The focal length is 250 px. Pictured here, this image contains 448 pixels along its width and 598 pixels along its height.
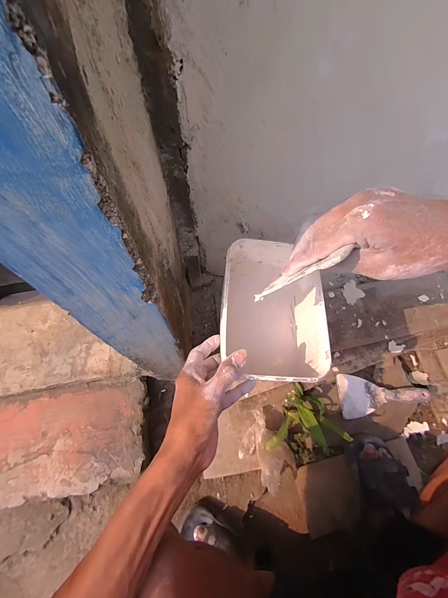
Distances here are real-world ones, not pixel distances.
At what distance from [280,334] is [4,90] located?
37.9 cm

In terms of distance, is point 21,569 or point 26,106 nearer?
point 26,106

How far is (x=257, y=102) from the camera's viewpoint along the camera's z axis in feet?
1.071

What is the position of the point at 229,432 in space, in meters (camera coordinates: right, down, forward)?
(0.012, 0.314, 0.596)

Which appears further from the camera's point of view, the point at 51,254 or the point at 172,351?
the point at 172,351

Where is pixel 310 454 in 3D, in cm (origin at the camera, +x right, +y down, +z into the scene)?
(20.6, 37.3, 60.7)

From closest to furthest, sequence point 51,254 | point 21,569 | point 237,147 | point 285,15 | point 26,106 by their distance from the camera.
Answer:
point 26,106
point 51,254
point 285,15
point 237,147
point 21,569

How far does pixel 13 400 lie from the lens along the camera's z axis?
57.1 cm

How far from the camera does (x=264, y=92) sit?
0.317m

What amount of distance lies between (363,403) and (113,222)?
63.9cm

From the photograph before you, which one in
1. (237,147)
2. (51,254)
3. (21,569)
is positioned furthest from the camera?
(21,569)

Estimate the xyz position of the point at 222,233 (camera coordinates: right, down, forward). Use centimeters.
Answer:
(-0.3, -14.0, 54.2)

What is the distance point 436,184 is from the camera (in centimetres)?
48.3

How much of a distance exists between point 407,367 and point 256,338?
1.743 ft

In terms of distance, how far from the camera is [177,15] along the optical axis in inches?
9.85

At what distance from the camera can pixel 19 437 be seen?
53.9 centimetres

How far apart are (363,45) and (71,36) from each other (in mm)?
364

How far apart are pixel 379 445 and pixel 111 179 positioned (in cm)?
73.7

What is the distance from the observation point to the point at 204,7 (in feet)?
0.812

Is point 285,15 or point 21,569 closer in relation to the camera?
point 285,15

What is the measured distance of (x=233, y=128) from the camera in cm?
35.3

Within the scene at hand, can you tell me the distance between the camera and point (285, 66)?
0.975ft

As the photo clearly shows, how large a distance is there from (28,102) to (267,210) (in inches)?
17.61
